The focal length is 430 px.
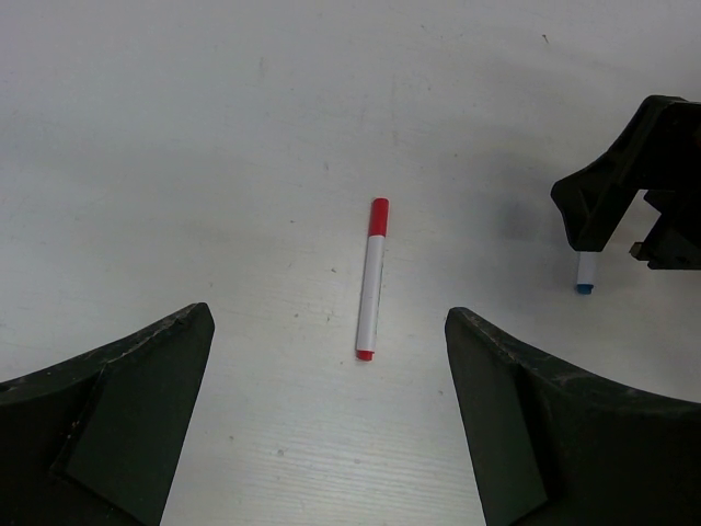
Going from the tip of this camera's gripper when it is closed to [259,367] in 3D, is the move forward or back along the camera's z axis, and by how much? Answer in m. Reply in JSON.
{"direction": "forward", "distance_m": 0.148}

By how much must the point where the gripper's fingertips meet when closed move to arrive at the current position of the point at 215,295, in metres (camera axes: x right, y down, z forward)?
(-0.083, 0.003, 0.151)

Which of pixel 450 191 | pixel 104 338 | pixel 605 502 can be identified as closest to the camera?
pixel 605 502

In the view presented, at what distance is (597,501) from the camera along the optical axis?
0.066 meters

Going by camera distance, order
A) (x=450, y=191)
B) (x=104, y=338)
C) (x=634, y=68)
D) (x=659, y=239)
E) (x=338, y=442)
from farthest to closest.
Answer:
(x=634, y=68), (x=450, y=191), (x=338, y=442), (x=104, y=338), (x=659, y=239)

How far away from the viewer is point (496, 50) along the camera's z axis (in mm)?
392

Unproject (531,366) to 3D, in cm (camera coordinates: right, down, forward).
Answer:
(4.0, 2.1, 9.0)

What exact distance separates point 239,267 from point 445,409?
0.185 m

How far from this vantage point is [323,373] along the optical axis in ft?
1.006

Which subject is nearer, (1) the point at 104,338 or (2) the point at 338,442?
(1) the point at 104,338

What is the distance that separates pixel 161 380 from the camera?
0.111m

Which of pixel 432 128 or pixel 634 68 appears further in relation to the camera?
pixel 634 68

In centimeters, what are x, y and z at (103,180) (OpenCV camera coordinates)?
(-16.7, -6.1, 29.8)

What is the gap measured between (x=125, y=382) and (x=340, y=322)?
8.96 inches

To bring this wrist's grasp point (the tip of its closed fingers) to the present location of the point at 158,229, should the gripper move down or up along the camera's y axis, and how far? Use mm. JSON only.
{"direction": "up", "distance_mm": 43}

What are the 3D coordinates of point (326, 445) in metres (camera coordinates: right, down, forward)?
(-0.011, 0.124, 0.298)

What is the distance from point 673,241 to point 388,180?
0.633ft

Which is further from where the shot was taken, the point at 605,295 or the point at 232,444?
the point at 605,295

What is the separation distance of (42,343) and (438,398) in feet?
0.897

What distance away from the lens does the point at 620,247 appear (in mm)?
382

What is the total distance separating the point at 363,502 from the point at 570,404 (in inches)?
10.57

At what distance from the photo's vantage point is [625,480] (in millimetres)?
59

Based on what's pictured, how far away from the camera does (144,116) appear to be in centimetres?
31.2

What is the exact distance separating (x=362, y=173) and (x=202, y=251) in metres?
0.136

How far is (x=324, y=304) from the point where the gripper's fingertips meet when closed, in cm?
16.7

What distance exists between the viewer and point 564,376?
8.4 cm

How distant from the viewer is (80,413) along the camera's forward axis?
0.077 meters
